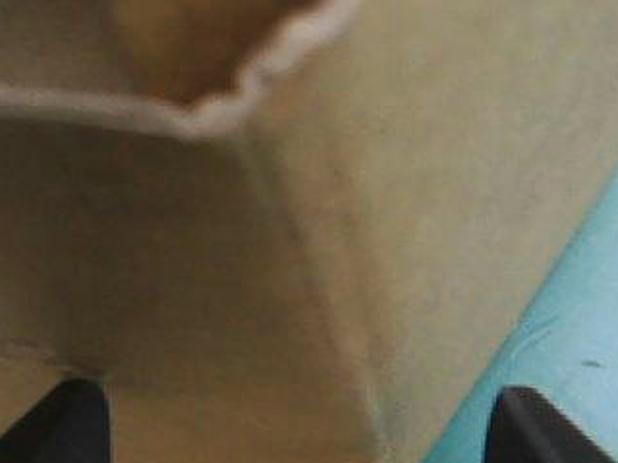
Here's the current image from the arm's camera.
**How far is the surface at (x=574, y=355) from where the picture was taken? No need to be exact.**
9 inches.

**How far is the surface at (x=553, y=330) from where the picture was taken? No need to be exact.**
9 inches.

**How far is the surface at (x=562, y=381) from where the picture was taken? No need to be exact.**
9 inches.

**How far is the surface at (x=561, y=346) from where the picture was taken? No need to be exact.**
9 inches.

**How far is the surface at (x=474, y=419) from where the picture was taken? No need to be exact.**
9 inches.

